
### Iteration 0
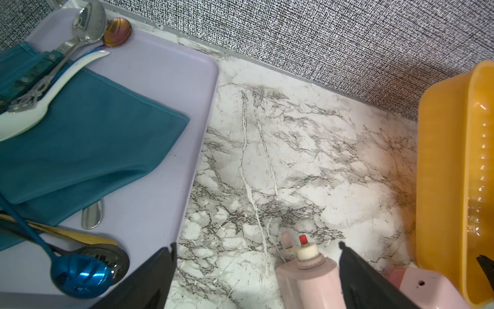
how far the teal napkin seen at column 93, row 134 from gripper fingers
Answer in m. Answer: 0.268
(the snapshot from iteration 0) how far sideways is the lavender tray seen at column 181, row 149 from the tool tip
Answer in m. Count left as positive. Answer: 0.109

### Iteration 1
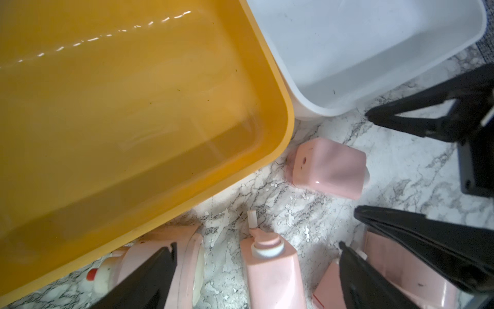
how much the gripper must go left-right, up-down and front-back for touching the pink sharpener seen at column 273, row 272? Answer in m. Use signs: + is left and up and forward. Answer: -0.019, -0.070, 0.033

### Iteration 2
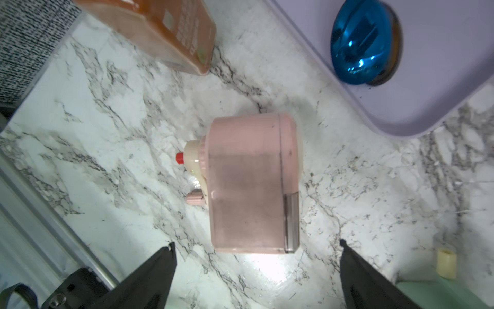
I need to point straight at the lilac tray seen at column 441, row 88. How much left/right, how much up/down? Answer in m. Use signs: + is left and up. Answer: -0.151, 0.072
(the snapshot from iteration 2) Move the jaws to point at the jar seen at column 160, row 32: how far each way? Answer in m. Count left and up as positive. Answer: 0.052, 0.103
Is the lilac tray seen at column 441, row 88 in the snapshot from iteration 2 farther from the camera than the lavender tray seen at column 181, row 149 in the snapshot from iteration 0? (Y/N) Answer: N
